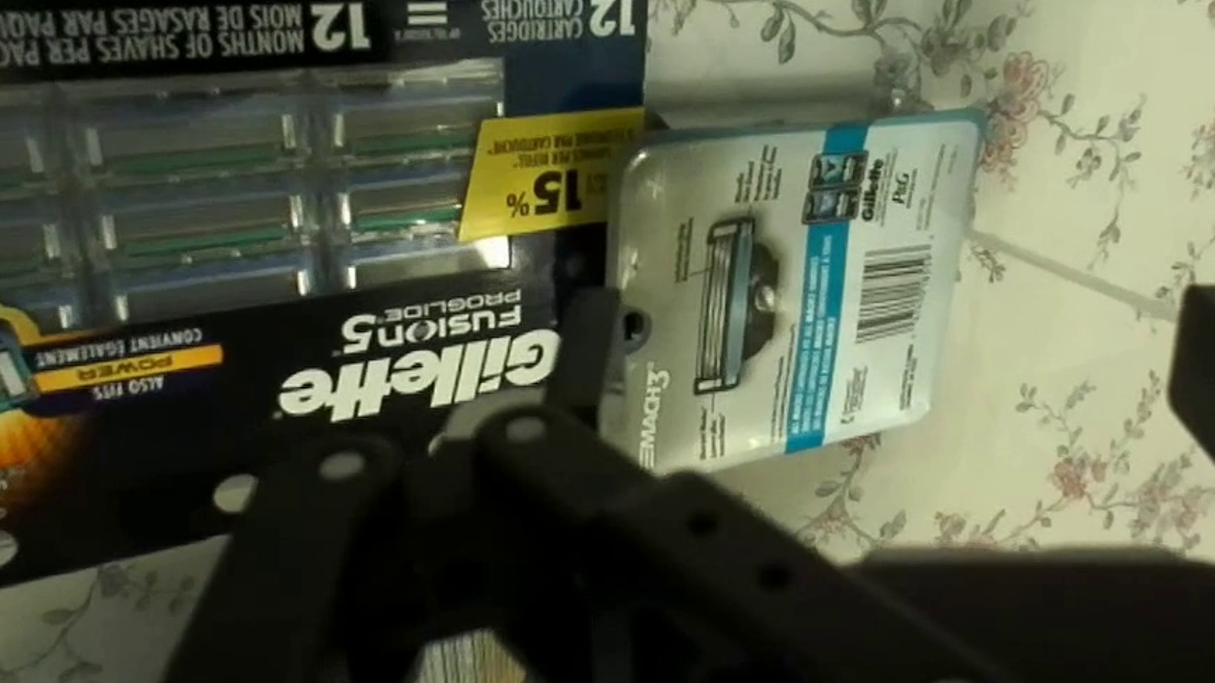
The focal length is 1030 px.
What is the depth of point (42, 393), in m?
0.210
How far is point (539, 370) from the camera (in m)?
0.266
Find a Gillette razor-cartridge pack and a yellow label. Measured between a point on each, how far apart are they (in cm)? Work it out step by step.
Gillette razor-cartridge pack: at (790, 225), depth ≈ 25.8 cm
Yellow label: at (540, 180), depth ≈ 24.5 cm
Difference across the image ≈ 6.1 cm
Depth difference = 25.8 - 24.5 = 1.3 cm
Total distance = √(difference across the image² + depth difference²) = √(6.1² + 1.3²) = 6.2 cm
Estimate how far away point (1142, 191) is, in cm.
36.7
